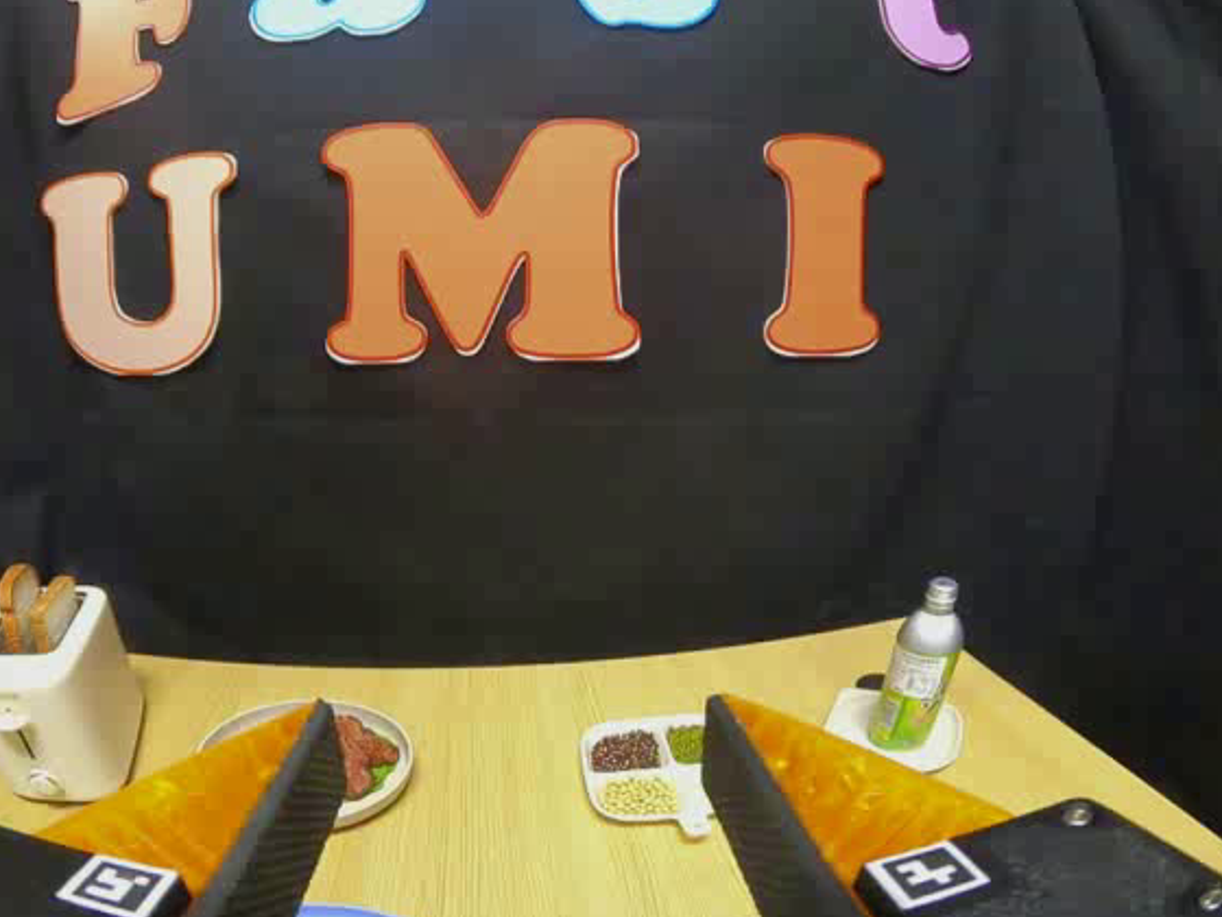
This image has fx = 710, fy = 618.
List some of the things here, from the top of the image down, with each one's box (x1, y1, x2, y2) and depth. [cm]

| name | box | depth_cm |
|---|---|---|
| orange letter | [323, 120, 639, 365] | 79.6 |
| orange letter | [764, 133, 884, 358] | 82.9 |
| orange letter | [41, 153, 236, 376] | 79.4 |
| bottle | [868, 576, 962, 751] | 49.3 |
| white coaster | [825, 688, 965, 773] | 59.3 |

